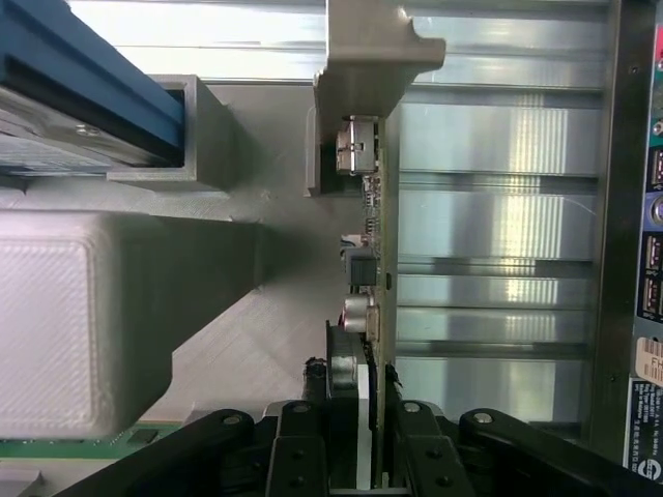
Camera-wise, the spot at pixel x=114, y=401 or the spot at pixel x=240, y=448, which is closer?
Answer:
The spot at pixel x=114, y=401.
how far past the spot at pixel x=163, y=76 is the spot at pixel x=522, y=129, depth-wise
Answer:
4.4 centimeters.
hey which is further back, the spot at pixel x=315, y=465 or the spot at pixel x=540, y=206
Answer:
The spot at pixel x=540, y=206.
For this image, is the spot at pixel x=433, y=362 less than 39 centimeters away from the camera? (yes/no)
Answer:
Yes.
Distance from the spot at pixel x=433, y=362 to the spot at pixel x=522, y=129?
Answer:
11.7 centimeters.
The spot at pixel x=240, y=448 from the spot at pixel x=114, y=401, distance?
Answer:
5.5 centimeters.
